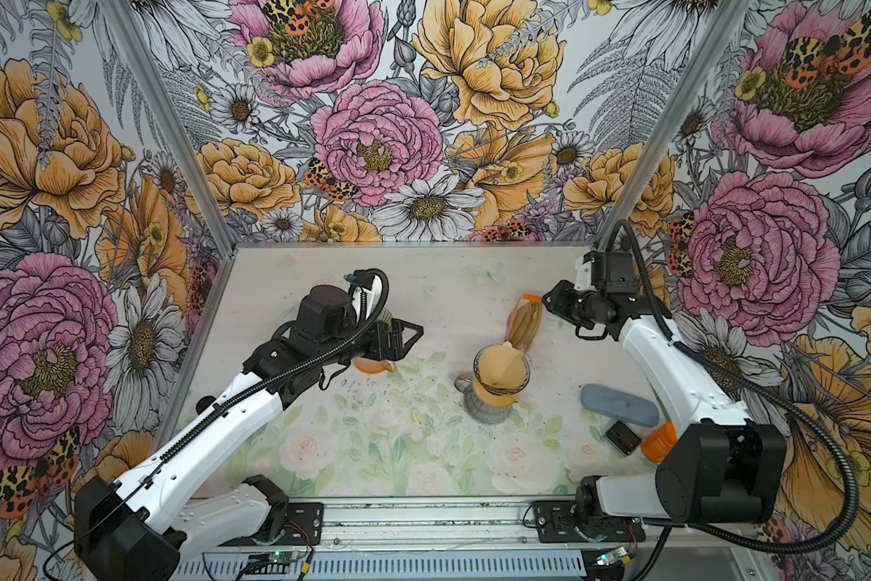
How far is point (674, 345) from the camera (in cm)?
52.4
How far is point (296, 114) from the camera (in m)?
0.97
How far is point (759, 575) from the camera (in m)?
0.70
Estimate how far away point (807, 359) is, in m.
0.66
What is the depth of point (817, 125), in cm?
64.1
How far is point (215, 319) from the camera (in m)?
1.07
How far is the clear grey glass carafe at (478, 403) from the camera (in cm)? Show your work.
Endpoints: (453, 387), (503, 419)
True span ≈ 12.7 cm
Span in the image = √((503 − 453)² + (419 − 387)²) = 59 px
Focal length ≈ 390 px
Depth = focal length × true span / span in the image = 390 × 12.7 / 59 = 83.9 cm
